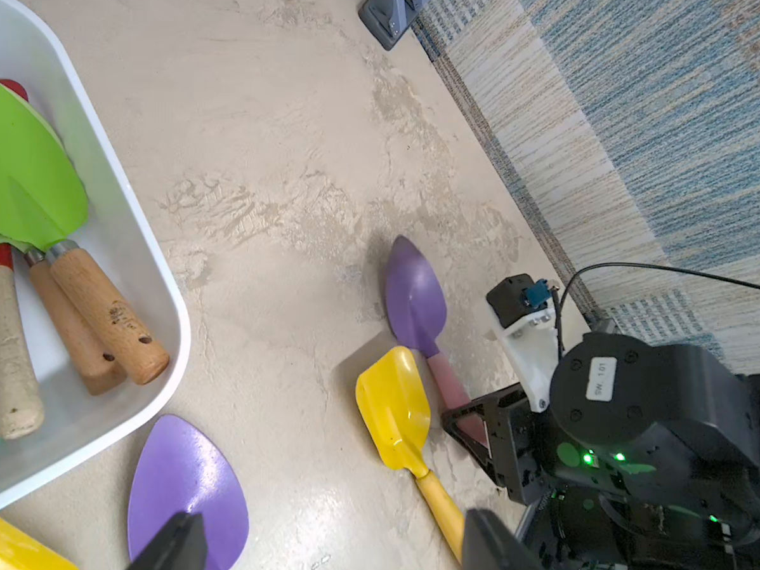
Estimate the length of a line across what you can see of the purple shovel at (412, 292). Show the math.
Physical size ≈ 13.8 cm
Endpoints: (398, 236), (435, 381)
Size in pixels = √((435 - 398)² + (381 - 236)²) = 150 px
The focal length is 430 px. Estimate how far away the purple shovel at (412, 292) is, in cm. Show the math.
Distance from the camera = focal length · physical size / size in pixels = 430 · 13.8 / 150 = 39.6 cm
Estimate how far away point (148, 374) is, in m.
0.22
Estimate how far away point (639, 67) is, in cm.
48.6
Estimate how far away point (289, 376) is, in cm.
33.2
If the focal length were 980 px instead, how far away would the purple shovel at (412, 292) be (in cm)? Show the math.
Distance from the camera = focal length · physical size / size in pixels = 980 · 13.8 / 150 = 90.2 cm
